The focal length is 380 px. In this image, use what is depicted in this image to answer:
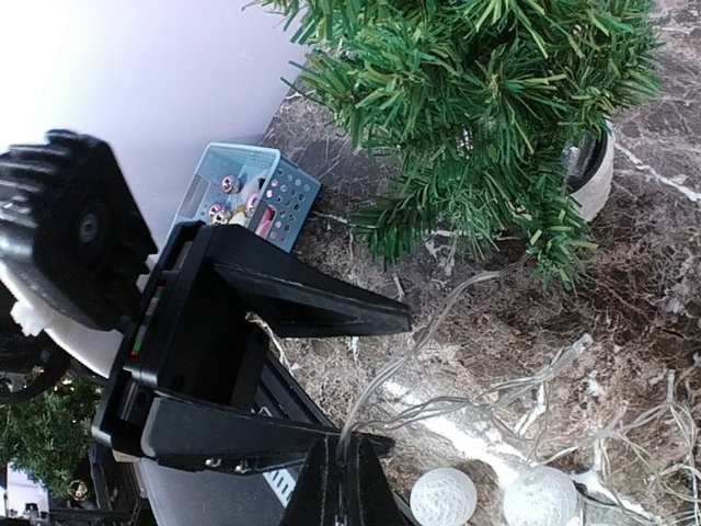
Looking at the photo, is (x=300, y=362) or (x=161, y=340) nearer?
(x=161, y=340)

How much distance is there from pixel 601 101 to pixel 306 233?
0.407 metres

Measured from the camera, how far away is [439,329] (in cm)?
31.4

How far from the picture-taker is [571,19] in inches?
3.18

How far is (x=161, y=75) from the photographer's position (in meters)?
0.563

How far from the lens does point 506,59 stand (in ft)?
0.305

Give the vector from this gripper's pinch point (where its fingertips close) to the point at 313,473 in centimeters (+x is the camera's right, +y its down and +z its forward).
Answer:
(-0.6, -0.6, -1.9)

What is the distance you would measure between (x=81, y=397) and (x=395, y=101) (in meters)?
0.921

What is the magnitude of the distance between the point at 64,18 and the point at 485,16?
69.6 centimetres

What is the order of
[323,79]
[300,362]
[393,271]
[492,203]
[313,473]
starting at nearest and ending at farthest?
1. [313,473]
2. [323,79]
3. [492,203]
4. [393,271]
5. [300,362]

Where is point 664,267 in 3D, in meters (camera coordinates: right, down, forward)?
(0.227, 0.003, 0.195)

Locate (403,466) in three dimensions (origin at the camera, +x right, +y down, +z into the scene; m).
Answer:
(0.055, 0.177, 0.294)

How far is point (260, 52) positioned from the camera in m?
0.649

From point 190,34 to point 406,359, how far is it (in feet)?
2.127

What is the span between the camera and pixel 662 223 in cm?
20.2

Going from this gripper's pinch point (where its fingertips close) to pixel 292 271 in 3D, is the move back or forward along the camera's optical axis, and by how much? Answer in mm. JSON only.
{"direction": "forward", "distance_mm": 44}

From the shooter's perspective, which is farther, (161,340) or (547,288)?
(547,288)

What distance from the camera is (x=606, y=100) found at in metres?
0.103

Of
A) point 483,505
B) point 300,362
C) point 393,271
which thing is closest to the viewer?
point 483,505

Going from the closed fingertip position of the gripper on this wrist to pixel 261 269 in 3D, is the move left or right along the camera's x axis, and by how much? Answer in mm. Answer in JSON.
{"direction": "left", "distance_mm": 30}

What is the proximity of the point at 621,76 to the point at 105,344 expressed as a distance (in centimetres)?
22.8

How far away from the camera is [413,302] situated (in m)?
0.342

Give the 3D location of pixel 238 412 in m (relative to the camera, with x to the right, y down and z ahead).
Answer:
(-0.033, 0.048, 0.113)

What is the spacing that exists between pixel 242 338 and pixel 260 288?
0.124 feet

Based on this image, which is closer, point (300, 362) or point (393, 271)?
point (393, 271)

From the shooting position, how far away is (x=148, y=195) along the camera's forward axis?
0.634m

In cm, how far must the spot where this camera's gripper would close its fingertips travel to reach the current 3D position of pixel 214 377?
7.8
